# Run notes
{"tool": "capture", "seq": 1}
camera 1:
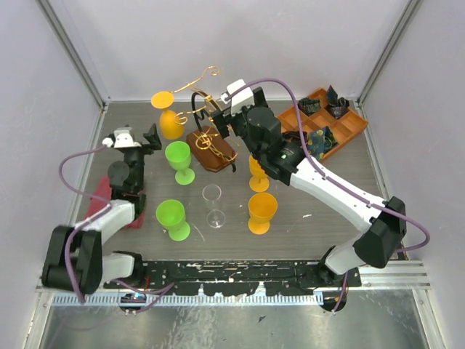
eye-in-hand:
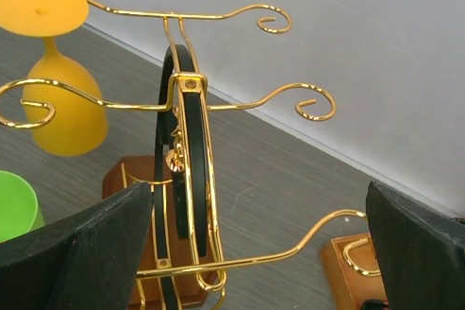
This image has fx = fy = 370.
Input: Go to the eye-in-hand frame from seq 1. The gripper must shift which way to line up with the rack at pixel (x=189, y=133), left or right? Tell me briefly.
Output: Should be left.
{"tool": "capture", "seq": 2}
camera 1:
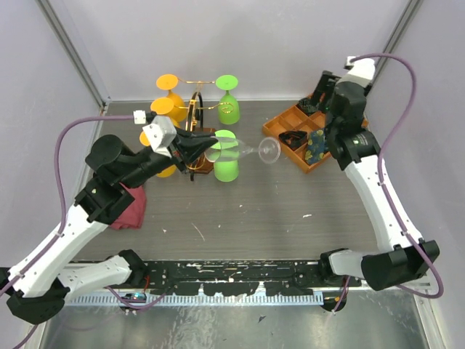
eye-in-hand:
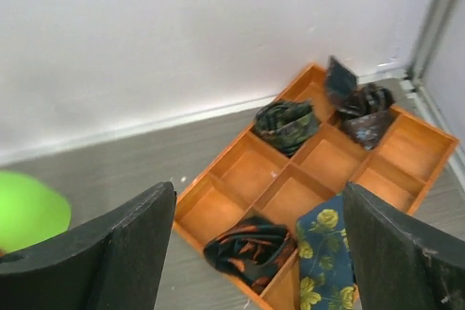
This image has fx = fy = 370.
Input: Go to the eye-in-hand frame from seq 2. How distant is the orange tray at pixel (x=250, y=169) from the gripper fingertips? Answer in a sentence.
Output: That's about 423 mm.
